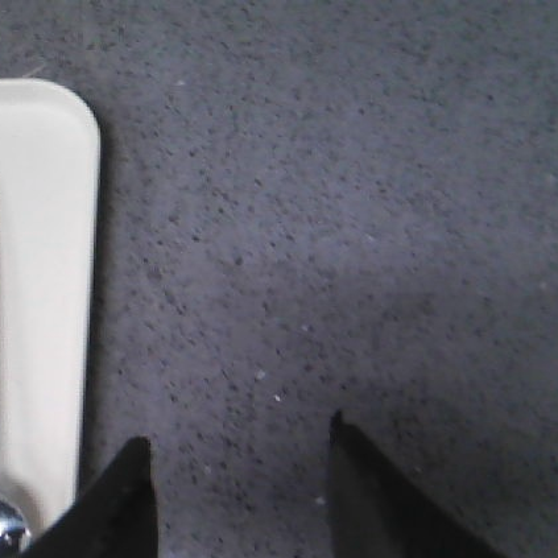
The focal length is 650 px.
Operator: In this wrist-cam shot, is the plate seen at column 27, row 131 right of the fingers?
Robot: Nope
Operator: Tell me how far into the scene the plate sits, measured from the camera. Measure in inches.
Robot: 11.7in
Operator: My camera shows the plate; should I move up or down in this frame to point straight at it?
Robot: Up
